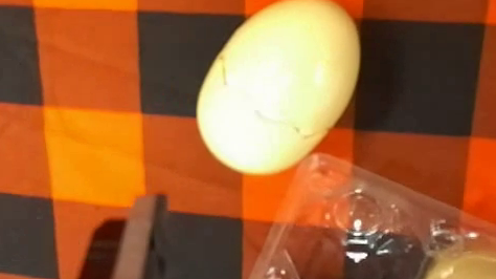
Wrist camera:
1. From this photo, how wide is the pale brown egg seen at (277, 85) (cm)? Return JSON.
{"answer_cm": 4.3}
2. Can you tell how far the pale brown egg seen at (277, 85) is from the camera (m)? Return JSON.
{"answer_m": 0.234}
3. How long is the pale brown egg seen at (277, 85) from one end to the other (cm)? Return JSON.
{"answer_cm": 6.2}
